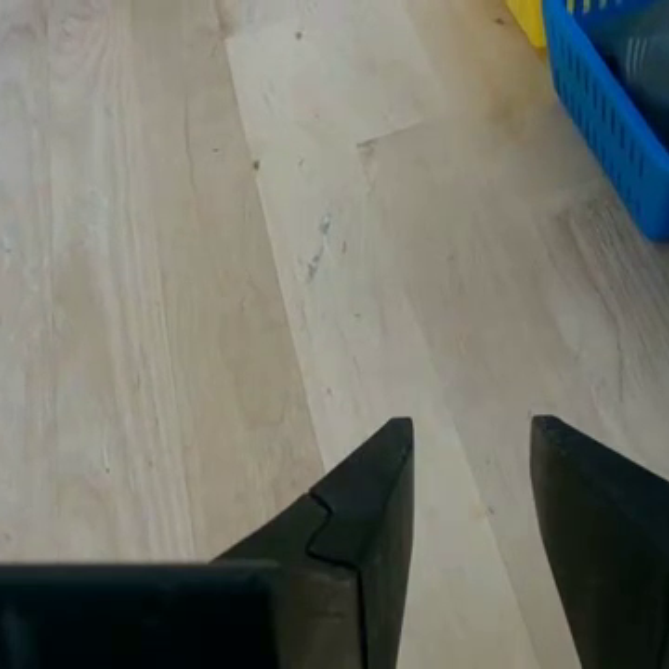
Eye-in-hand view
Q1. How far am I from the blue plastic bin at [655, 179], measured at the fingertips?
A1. about 12.1 cm

